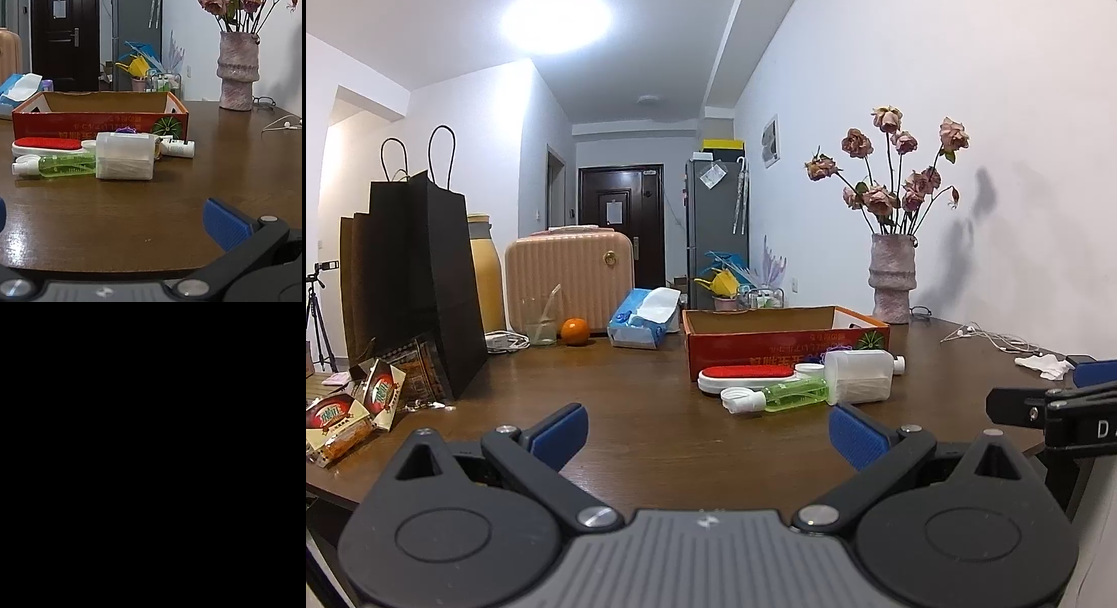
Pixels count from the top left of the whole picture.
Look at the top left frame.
Q1. What's the grasp width for the translucent white plastic box near (125, 154)? Give it in m. Format: JSON
A1. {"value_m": 0.086}

Q2. Does the dark wooden table near (227, 142) or the small white tube near (178, 148) sit farther from the camera? Format: JSON
A2. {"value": "dark wooden table"}

Q3. The open red cardboard box near (100, 118) — depth? Give it in m. Format: JSON
A3. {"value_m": 0.554}

Q4. Give the 3D distance separating the open red cardboard box near (100, 118) and the translucent white plastic box near (125, 154). Give it in m. Format: JSON
A4. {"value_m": 0.141}

Q5. Between the dark wooden table near (227, 142) and the green spray bottle near (60, 164), how far is it? Give it in m. Format: JSON
A5. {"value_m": 0.351}

Q6. How far off is the translucent white plastic box near (125, 154) from whoever took this picture? Give it in m. Format: JSON
A6. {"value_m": 0.430}

